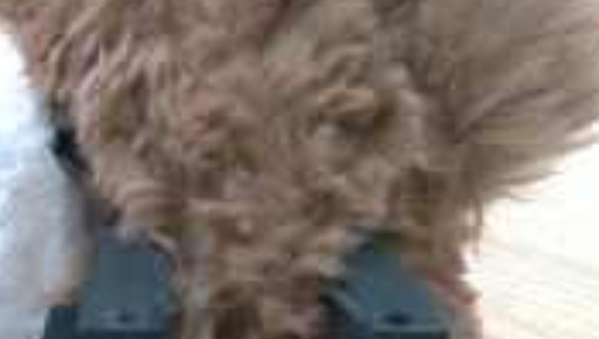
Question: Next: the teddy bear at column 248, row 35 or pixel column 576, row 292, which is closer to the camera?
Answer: It looks like the teddy bear at column 248, row 35 is nearer.

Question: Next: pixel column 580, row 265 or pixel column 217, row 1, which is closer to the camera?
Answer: It looks like pixel column 217, row 1 is nearer.

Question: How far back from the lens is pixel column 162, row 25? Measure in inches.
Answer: 3.5 inches, roughly.

